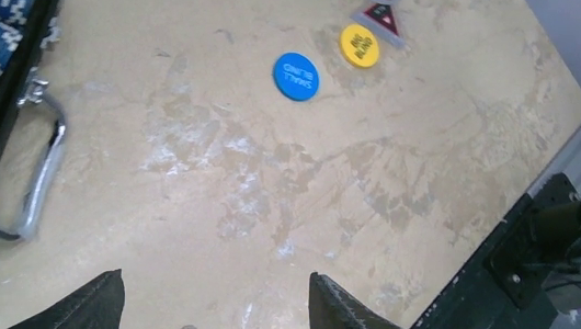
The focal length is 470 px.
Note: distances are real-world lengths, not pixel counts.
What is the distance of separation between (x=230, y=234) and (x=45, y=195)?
151mm

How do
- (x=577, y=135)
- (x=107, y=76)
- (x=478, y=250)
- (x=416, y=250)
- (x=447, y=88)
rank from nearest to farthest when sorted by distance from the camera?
(x=107, y=76) → (x=416, y=250) → (x=478, y=250) → (x=447, y=88) → (x=577, y=135)

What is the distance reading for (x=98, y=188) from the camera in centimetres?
35.3

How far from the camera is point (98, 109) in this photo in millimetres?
372

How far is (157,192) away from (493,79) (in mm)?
473

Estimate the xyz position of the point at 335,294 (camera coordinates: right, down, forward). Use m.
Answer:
(0.011, 0.033, 0.119)

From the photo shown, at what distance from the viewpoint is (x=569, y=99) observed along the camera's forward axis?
721 millimetres

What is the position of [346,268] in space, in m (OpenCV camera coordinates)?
(0.052, 0.098, 0.447)

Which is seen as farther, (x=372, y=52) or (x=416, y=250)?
(x=372, y=52)

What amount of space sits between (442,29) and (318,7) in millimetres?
184

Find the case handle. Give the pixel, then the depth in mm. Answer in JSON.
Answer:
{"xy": [45, 162], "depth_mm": 329}

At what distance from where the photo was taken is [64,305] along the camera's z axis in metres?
0.103

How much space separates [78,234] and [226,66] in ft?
0.674

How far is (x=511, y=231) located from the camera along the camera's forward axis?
561 millimetres

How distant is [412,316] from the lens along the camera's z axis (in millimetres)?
469

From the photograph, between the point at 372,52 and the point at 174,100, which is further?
the point at 372,52

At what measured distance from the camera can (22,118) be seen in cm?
33.9

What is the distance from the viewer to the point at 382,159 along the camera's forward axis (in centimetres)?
50.8
